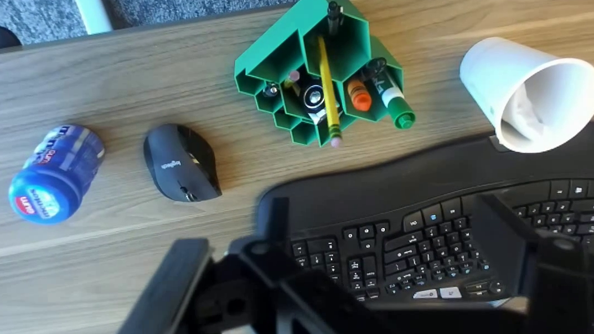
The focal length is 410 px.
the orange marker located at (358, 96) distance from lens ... 31.8 centimeters
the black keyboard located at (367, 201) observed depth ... 48.9 centimeters
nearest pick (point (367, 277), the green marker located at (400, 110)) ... The green marker located at (400, 110)
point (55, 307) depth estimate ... 58.9 centimeters
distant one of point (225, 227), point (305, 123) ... Point (225, 227)
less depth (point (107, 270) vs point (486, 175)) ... Point (486, 175)
